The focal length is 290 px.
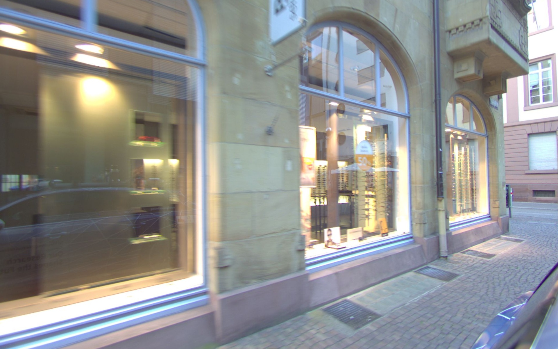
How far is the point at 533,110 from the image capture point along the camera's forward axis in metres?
17.5

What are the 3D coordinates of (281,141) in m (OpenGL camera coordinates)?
(0.07, 0.31, -3.08)

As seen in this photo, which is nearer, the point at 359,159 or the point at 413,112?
the point at 359,159

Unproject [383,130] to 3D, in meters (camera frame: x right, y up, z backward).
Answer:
(2.03, 0.74, -5.42)

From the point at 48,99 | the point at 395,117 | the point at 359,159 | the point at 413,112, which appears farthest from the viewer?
the point at 395,117

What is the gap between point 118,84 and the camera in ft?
8.57

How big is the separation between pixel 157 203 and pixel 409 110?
4.50 m

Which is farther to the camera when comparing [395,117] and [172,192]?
[395,117]

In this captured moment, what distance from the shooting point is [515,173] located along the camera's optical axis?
59.6 feet

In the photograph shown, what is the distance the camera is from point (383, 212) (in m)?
5.22

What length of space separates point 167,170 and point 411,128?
4.25m

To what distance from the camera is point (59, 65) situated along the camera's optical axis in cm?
234

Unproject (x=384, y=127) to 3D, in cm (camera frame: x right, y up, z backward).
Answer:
(204, 78, -538)

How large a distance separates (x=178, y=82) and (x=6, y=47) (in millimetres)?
1259

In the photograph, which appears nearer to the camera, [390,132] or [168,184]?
[168,184]

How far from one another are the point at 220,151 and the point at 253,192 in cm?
50

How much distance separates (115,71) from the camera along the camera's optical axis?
8.60ft

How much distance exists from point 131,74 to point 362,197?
394 cm

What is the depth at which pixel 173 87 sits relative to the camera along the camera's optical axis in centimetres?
287

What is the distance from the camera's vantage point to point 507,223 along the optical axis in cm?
924

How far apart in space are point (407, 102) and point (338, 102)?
1.80 m

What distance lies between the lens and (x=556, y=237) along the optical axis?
6.89 m

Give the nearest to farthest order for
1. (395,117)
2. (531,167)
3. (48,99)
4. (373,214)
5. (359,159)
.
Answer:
(48,99), (359,159), (395,117), (373,214), (531,167)
